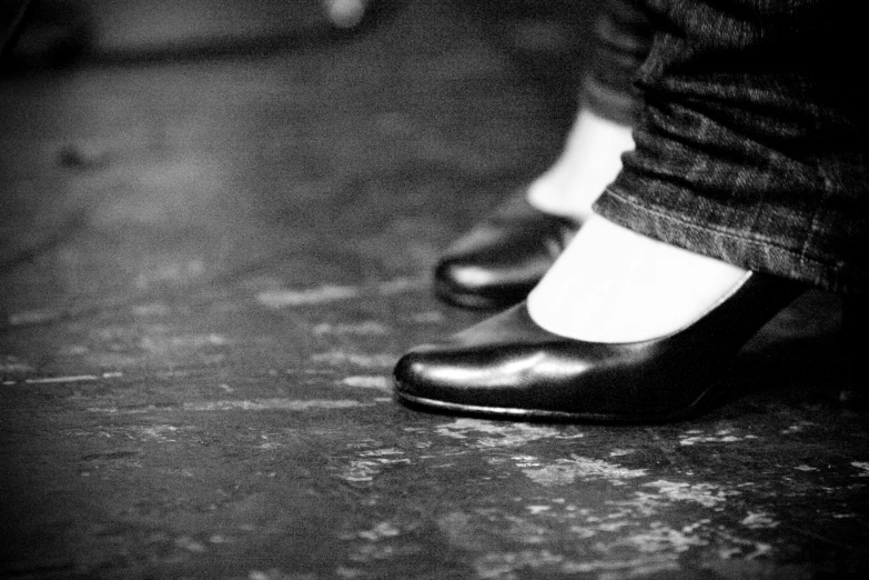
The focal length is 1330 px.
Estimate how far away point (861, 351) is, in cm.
71.3
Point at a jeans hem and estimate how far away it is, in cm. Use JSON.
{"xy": [727, 245], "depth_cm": 68.2}
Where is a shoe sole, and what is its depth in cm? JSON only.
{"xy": [551, 413], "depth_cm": 71.0}
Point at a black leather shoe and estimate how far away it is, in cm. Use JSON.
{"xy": [585, 369], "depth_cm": 69.7}
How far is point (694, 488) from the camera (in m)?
0.66
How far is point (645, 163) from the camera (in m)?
0.69
